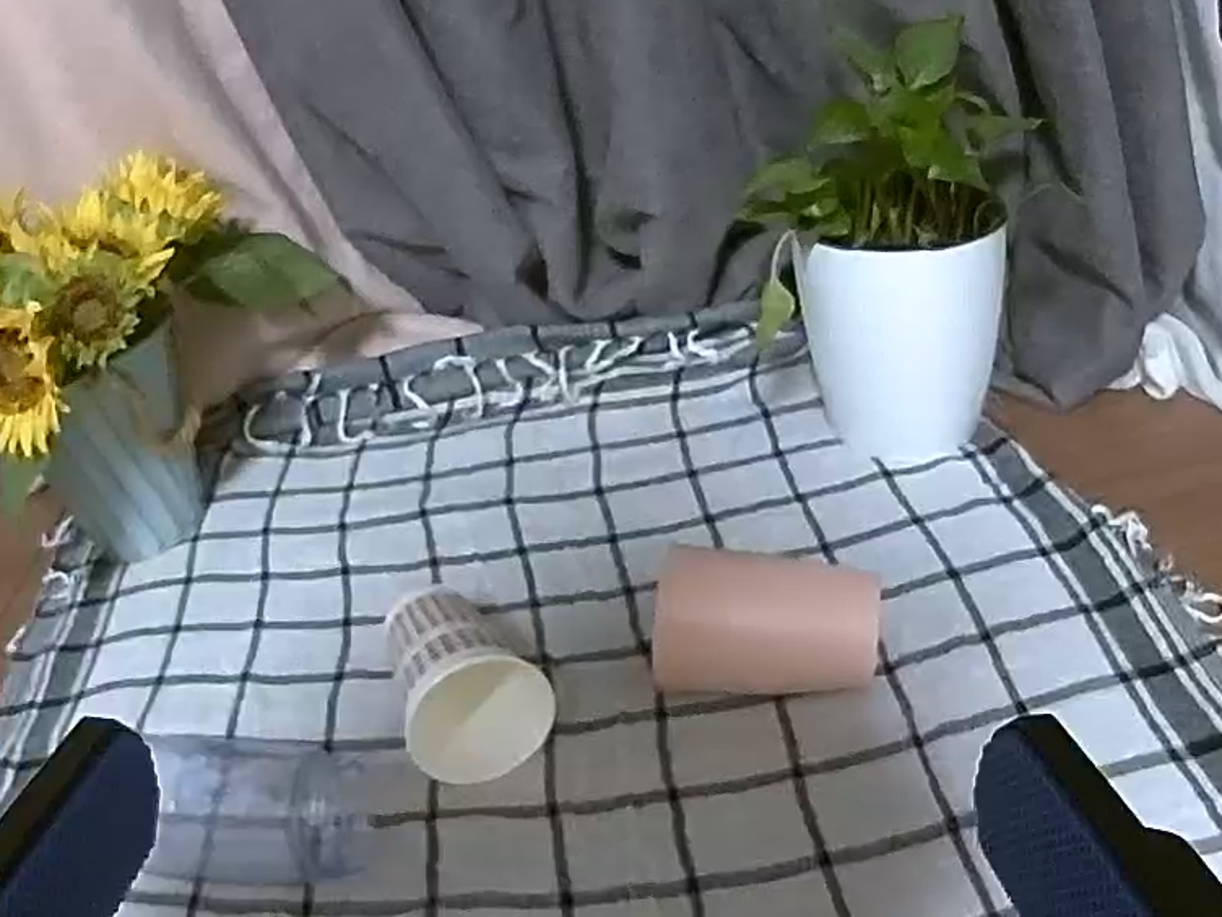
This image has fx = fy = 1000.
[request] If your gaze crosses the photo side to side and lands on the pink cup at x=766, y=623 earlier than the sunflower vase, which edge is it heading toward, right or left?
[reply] left
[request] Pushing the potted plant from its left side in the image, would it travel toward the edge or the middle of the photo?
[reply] the edge
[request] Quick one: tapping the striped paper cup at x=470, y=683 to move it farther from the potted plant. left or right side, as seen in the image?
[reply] right
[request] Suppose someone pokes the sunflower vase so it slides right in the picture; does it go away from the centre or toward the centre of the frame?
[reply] toward the centre
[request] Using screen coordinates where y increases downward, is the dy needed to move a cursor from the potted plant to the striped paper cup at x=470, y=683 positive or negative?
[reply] positive
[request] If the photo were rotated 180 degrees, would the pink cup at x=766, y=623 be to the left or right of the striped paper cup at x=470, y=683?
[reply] left
